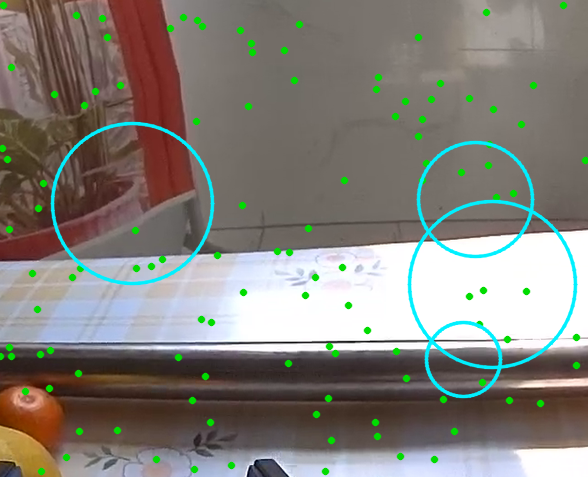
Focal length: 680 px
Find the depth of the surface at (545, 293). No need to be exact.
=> 38cm
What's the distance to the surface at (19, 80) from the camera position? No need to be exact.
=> 97cm
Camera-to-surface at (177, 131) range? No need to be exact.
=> 118cm
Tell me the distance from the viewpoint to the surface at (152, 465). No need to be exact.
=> 28cm
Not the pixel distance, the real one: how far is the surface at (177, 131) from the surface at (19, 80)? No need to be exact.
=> 31cm
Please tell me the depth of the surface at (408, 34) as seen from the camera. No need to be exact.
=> 129cm
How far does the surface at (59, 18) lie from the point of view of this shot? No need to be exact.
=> 98cm
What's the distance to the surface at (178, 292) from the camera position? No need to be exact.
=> 41cm
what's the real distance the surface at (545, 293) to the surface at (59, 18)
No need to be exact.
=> 87cm
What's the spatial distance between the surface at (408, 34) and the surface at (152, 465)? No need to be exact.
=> 116cm
